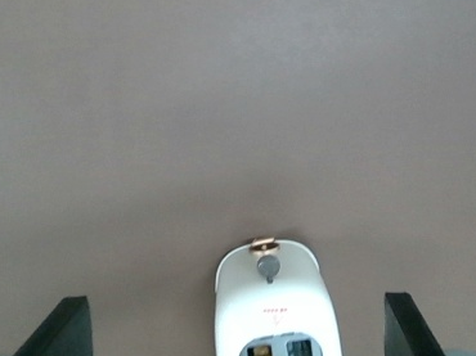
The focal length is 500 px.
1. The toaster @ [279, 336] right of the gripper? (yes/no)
Yes
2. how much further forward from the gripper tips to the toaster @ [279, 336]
330 millimetres.
